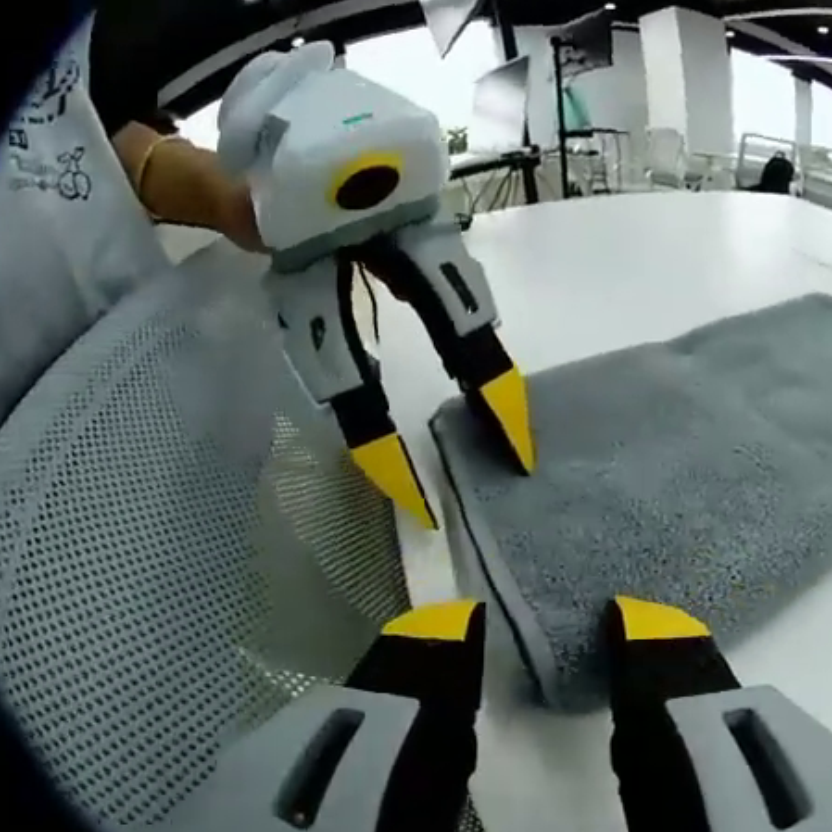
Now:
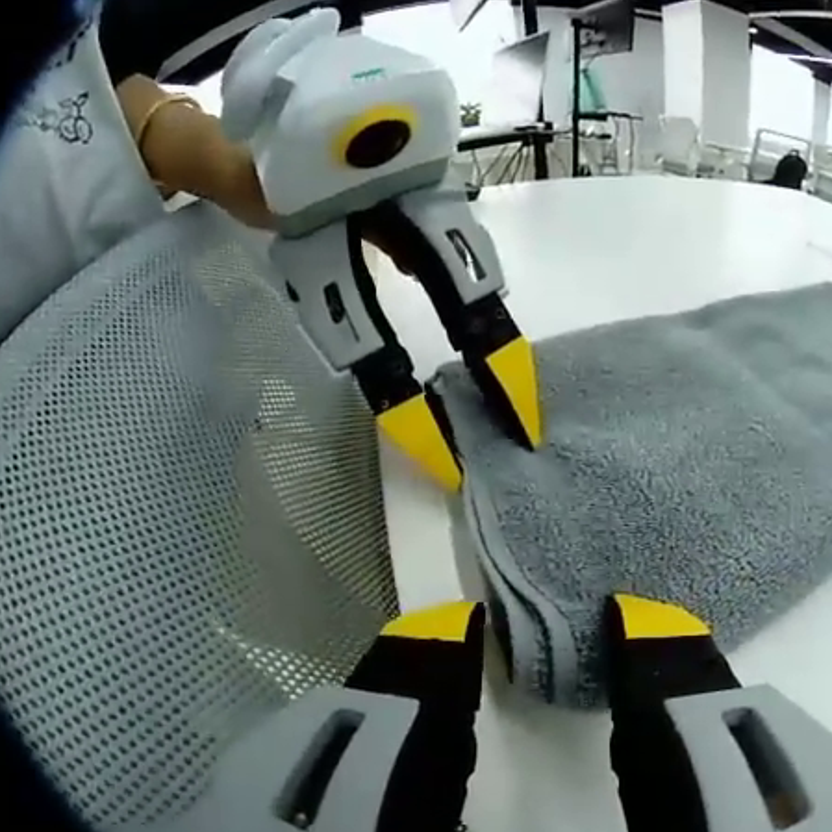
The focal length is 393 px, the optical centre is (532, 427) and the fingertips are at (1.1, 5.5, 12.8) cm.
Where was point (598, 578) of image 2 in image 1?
[594, 588]
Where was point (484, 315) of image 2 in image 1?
[478, 347]
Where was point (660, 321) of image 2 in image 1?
[648, 350]
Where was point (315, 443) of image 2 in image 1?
[323, 475]
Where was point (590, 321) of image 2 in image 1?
[581, 353]
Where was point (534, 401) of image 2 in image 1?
[527, 430]
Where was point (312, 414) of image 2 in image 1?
[314, 448]
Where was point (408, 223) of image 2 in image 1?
[403, 257]
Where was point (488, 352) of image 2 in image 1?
[482, 383]
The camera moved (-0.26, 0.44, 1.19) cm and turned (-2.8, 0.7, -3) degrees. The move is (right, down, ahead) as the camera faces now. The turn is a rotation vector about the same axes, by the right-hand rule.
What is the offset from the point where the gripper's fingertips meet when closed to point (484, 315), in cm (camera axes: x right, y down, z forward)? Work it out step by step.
Match in image 1: (478, 347)
Lens distortion: too large to triangulate
Estimated depth: about 15.9 cm
Right of the camera: about -2.0 cm
Down from the camera: about -4.7 cm
From the fingertips = (right, down, depth) - fingertips = (-2.0, -4.7, 15.9) - (1.1, 5.5, 12.8) = (-3.1, -10.2, 3.1) cm
If I closed now, would that point be between the fingertips? no
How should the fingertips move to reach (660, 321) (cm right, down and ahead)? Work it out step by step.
Match in image 1: (648, 350)
Lens distortion: too large to triangulate
Estimated depth: about 22.1 cm
Right of the camera: about 7.7 cm
Down from the camera: about -6.4 cm
From the fingertips = (right, down, depth) - fingertips = (7.7, -6.4, 22.1) - (1.1, 5.5, 12.8) = (6.6, -11.9, 9.3) cm
If I closed now, would that point be between the fingertips? no
